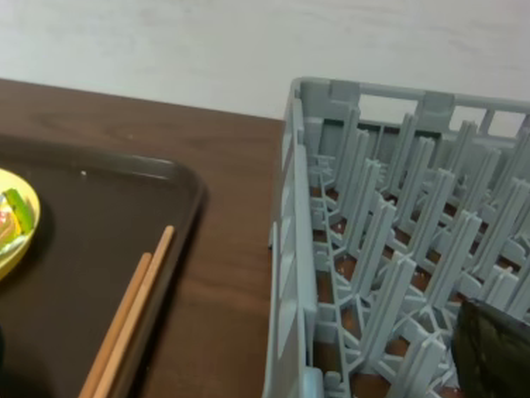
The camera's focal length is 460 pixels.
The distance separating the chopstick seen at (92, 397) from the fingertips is 19 centimetres.
